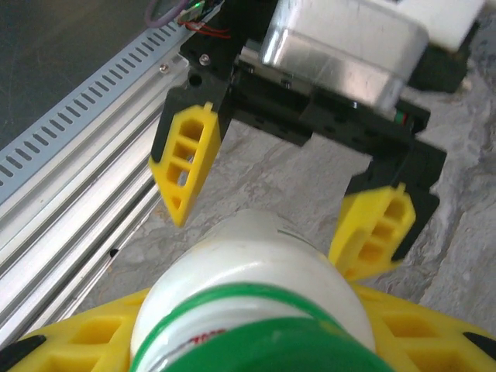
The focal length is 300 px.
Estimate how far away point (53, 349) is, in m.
0.059
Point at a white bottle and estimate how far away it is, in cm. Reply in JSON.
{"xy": [256, 251], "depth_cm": 6.2}
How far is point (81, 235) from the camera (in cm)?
29.0
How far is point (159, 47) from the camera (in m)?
0.372
